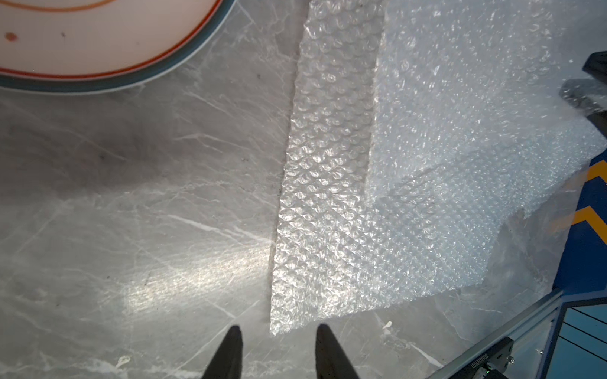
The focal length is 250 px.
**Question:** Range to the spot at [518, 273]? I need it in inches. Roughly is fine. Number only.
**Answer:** 17

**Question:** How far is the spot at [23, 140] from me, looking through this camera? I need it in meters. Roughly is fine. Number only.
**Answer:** 0.10

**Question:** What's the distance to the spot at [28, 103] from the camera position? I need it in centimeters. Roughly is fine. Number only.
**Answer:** 10

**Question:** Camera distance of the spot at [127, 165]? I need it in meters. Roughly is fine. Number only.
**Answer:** 0.12

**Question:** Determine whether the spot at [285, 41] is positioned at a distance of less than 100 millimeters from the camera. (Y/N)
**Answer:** N

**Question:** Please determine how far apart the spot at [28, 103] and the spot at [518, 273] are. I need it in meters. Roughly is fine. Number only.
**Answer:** 0.59

